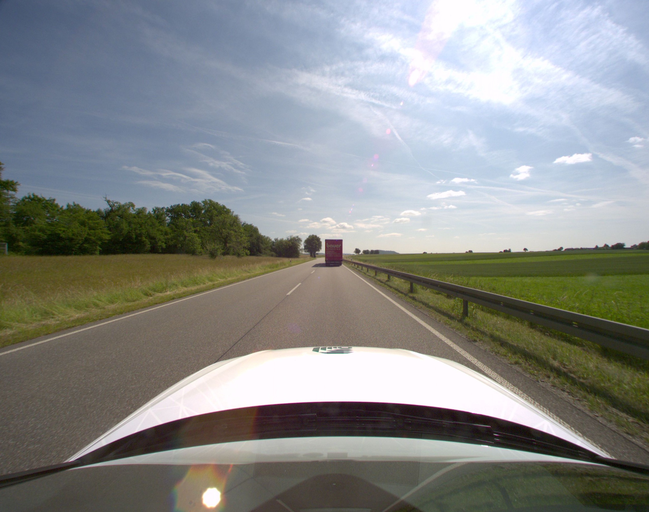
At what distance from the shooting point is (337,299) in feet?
27.7

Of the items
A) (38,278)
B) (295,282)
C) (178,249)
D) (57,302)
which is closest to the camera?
(57,302)

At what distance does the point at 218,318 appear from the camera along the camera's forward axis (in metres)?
6.03

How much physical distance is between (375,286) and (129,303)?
10.3 meters

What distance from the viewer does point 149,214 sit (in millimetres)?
67694

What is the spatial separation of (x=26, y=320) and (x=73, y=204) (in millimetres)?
78269

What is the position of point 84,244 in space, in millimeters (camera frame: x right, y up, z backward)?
(-50825, 2137, -50345)

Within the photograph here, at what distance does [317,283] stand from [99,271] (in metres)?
20.0

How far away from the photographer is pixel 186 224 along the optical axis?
69.8 meters

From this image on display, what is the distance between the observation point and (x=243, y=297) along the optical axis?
9.07 meters

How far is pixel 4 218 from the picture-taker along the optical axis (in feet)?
173

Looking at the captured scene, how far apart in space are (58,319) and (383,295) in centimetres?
961

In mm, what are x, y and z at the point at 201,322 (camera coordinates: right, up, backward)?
(-3035, -1586, -5763)

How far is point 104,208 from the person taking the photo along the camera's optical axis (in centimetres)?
6650

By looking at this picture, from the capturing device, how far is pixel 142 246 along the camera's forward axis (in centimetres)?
6340

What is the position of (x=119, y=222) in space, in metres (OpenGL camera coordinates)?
(-53.01, 8.11, -61.45)

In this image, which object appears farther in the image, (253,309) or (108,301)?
(108,301)

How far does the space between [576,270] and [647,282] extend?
11972mm

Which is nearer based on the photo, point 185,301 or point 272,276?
point 185,301

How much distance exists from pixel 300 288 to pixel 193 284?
705 centimetres

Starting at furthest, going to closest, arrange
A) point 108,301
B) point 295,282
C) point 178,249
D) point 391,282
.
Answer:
point 178,249 → point 295,282 → point 391,282 → point 108,301

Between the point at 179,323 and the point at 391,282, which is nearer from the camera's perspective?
the point at 179,323

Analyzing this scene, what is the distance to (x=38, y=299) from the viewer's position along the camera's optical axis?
741cm
